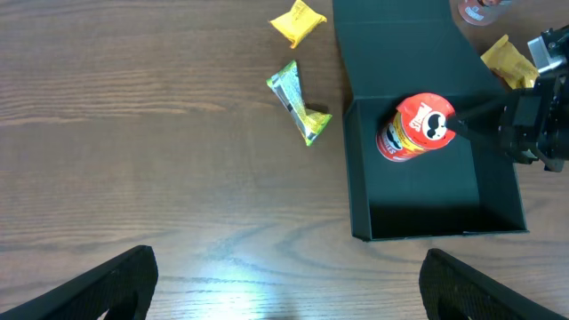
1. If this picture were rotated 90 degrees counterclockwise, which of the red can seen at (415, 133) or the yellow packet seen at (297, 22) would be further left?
the yellow packet
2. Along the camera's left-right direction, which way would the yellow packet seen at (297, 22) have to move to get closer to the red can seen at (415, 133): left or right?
right
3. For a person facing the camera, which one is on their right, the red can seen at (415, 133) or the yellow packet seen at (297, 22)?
the yellow packet
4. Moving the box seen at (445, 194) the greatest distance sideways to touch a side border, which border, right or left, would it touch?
left
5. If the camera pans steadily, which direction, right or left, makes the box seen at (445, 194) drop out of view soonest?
left
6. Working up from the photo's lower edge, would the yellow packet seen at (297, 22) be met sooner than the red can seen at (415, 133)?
no
